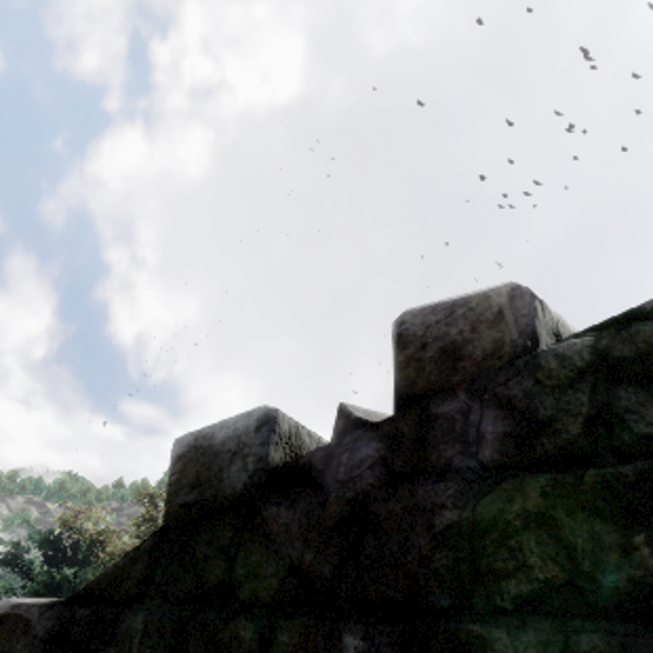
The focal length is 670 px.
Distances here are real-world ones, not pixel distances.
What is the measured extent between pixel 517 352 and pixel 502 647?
3.32ft

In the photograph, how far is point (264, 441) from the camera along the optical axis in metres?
3.07

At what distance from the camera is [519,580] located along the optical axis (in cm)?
193

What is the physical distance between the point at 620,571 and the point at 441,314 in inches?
48.1

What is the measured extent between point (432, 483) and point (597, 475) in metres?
0.61

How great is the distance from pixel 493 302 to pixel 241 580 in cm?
149

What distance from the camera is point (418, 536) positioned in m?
2.26

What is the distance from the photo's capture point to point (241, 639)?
8.40 ft

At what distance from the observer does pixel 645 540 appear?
1.74 m

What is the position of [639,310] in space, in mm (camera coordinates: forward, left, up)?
(2143, -1051, 52)

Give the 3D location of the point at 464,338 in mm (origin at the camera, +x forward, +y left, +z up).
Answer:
(2560, -539, -49)

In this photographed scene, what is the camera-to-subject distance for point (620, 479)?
188 centimetres

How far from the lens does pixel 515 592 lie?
1.92m

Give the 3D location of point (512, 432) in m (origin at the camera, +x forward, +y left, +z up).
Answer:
(2.23, -0.64, -0.37)

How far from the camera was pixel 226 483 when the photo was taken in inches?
121

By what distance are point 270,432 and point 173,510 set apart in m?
0.60

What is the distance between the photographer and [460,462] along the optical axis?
2.31 meters
